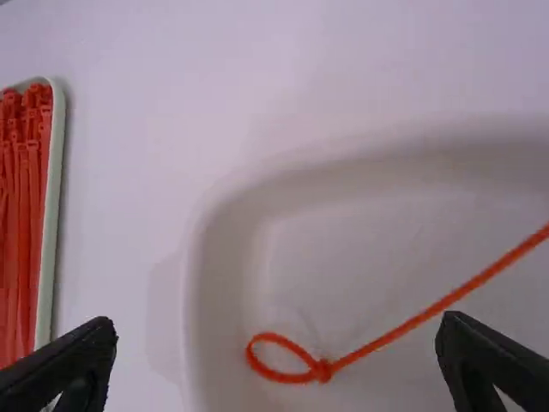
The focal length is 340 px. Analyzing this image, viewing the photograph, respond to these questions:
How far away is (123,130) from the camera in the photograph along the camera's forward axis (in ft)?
0.859

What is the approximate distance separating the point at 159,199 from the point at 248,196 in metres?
0.097

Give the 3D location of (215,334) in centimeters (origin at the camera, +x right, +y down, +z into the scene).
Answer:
(-3.1, 6.4, 17.2)

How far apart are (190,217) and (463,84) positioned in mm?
174

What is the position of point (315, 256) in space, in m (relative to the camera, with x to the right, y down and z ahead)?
(0.021, 0.025, 0.181)

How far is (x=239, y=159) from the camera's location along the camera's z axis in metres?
0.214

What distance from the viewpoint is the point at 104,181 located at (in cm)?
26.3

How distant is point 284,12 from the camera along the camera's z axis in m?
0.215

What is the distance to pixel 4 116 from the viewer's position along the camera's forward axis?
307 mm

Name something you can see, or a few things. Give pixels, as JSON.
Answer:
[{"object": "cable tie", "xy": [411, 323]}]

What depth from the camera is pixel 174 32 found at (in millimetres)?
254

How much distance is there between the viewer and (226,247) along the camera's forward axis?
0.180m

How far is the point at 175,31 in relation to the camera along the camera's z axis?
0.253 m

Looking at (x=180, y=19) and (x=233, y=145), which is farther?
(x=180, y=19)

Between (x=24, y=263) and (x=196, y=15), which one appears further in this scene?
(x=24, y=263)

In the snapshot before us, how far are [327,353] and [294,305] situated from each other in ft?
0.094

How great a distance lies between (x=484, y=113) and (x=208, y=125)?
161 mm
